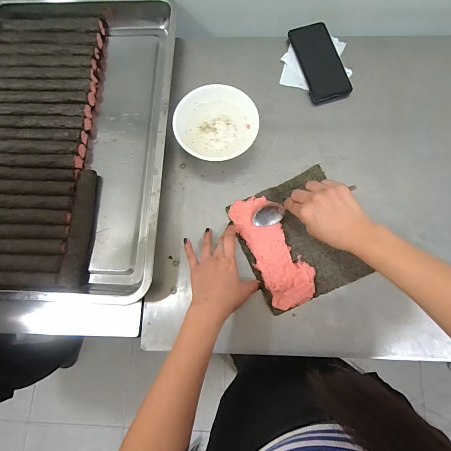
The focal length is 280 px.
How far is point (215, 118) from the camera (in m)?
0.487
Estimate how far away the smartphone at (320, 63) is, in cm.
55.3
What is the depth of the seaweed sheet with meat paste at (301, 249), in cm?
46.8
